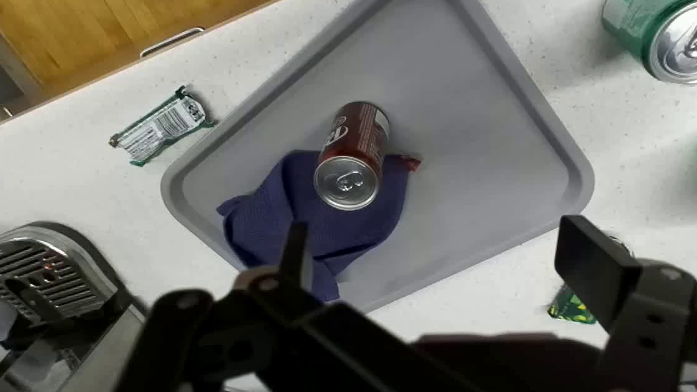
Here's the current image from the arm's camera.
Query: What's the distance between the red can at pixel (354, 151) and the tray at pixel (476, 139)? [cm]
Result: 14.8 cm
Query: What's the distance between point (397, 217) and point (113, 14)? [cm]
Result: 127.1 cm
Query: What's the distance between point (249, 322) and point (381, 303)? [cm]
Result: 50.2 cm
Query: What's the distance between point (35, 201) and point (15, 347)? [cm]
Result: 28.1 cm
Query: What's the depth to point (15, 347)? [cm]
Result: 72.1 cm
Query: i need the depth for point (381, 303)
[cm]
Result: 59.0 cm
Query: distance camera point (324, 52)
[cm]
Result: 41.5 cm
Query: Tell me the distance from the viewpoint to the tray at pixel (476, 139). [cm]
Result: 44.9 cm
